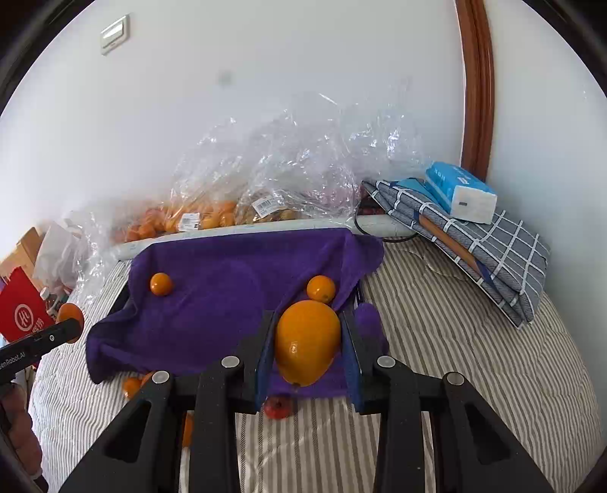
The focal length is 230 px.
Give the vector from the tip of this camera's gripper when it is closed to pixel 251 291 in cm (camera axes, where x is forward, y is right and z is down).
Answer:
(15.2, -7.1, 0.5)

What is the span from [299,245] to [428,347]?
208mm

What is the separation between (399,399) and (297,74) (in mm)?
488

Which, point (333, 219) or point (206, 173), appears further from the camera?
point (206, 173)

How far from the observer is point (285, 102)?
0.379 metres

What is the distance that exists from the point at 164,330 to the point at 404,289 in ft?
1.000

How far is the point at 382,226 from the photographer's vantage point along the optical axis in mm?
338

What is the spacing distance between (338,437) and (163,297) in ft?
0.925

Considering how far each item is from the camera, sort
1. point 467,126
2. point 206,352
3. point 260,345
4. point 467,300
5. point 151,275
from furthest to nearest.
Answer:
1. point 467,126
2. point 151,275
3. point 467,300
4. point 206,352
5. point 260,345

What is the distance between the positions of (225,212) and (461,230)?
0.377m

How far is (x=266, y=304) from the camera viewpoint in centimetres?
26.1

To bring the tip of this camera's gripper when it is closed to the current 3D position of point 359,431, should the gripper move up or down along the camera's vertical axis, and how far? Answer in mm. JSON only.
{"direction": "down", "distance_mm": 110}

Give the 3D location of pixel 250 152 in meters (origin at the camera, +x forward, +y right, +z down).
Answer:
(0.398, -0.108, -0.198)

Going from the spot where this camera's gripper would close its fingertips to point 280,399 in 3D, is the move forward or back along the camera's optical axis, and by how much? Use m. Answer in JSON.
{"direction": "forward", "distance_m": 0.040}

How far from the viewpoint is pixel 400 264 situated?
1.000 ft

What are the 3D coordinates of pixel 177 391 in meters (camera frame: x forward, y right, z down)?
(0.061, -0.045, 0.046)

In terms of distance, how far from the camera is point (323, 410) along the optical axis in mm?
173

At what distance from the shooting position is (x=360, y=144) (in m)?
0.261

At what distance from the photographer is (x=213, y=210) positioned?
402 millimetres

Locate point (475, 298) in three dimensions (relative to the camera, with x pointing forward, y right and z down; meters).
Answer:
(0.240, 0.215, 0.052)

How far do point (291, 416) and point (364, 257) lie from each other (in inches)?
7.65

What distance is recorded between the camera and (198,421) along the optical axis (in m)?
0.047

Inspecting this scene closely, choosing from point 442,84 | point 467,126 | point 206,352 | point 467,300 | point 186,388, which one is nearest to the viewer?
point 186,388

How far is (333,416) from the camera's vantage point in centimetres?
16.8

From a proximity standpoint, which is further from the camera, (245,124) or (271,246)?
(245,124)

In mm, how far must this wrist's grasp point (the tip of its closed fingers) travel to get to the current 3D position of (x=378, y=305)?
152

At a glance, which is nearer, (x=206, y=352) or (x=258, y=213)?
(x=206, y=352)
